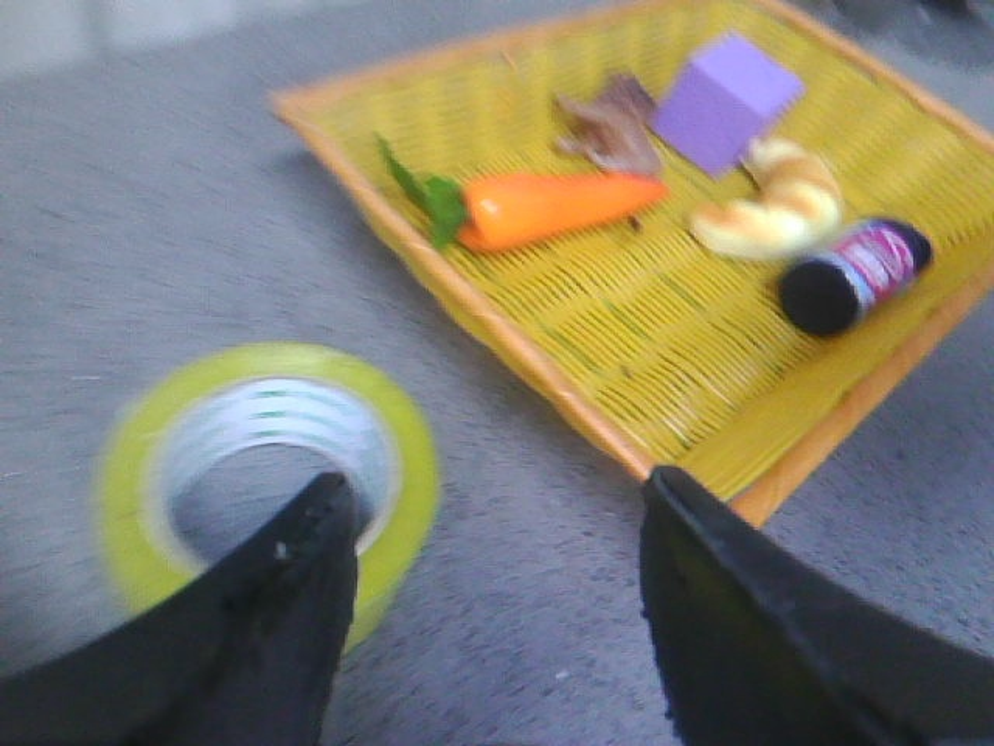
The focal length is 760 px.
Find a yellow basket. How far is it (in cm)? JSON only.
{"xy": [657, 342], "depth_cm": 40.0}
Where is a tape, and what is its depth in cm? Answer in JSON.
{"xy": [312, 397], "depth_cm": 30.2}
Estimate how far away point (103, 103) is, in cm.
41.6
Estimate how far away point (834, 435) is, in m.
0.325
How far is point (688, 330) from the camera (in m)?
0.412
